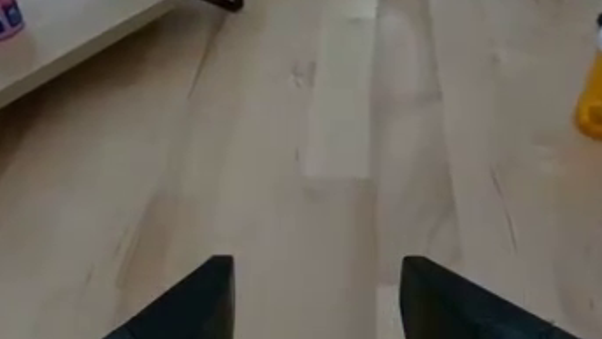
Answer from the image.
Q1. Camera distance of the tilted light-wood shelf board located at x=60, y=25? Reply in plain English.
A1. The tilted light-wood shelf board located at x=60, y=25 lies at roughly 42.0 centimeters from the camera.

Q2. I'd like the distance from the camera to the surface at x=195, y=241. Reply in plain English.
A2. The range from the camera to the surface at x=195, y=241 is 32.9 centimeters.

Q3. Under 89 centimeters from the camera, the surface at x=220, y=58?
A3. Yes.

Q4. What's the camera's distance to the surface at x=288, y=23? Reply in plain English.
A4. From the lens, the surface at x=288, y=23 is about 49.4 centimeters away.

Q5. How much depth separates the surface at x=76, y=266 from the surface at x=125, y=173? Reply in plain English.
A5. The extra depth of the surface at x=125, y=173 over the surface at x=76, y=266 is 5.1 centimeters.

Q6. If I drew a straight line from the tilted light-wood shelf board located at x=60, y=25 to the surface at x=387, y=55, how long would it be? Reply in plain English.
A6. The distance of the tilted light-wood shelf board located at x=60, y=25 from the surface at x=387, y=55 is about 25.1 centimeters.

Q7. Let me know the depth of the surface at x=257, y=120. Reply in plain English.
A7. The estimated depth of the surface at x=257, y=120 from the camera is 40.4 centimeters.

Q8. Looking at this photo, what's the depth of the surface at x=387, y=55? Reply in plain English.
A8. The depth of the surface at x=387, y=55 is 45.5 centimeters.

